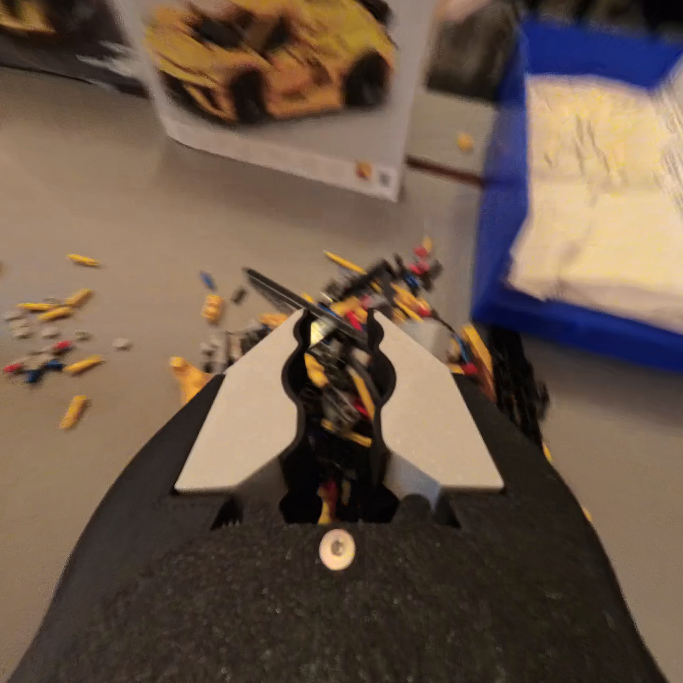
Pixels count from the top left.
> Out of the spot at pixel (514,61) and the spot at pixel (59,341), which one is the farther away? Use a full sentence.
Given the spot at pixel (514,61) and the spot at pixel (59,341), the farther one from the lens is the spot at pixel (514,61).
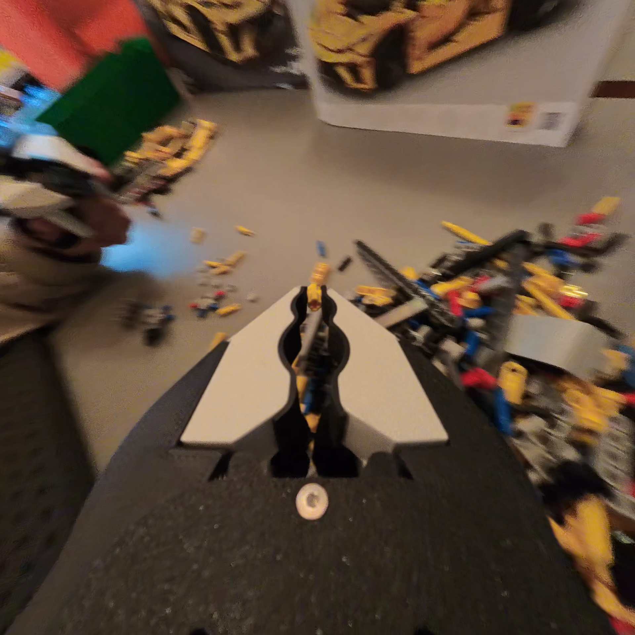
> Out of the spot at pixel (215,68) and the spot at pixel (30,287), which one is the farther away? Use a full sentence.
Given the spot at pixel (215,68) and the spot at pixel (30,287), the farther one from the lens is the spot at pixel (215,68).
